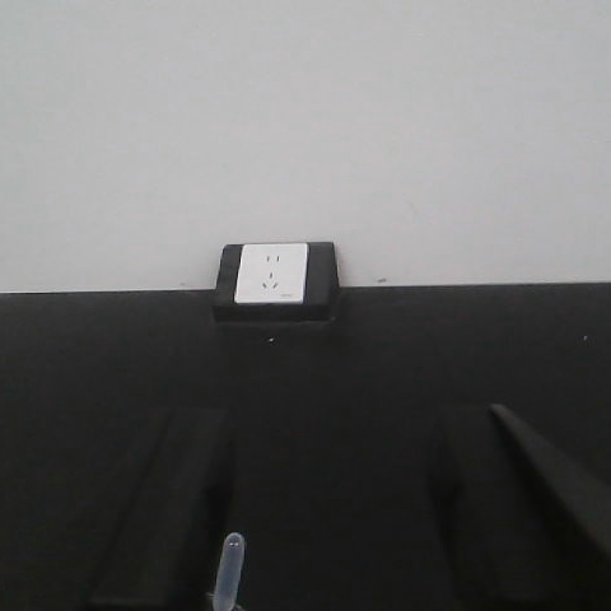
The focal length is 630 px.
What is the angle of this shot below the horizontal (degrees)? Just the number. 29
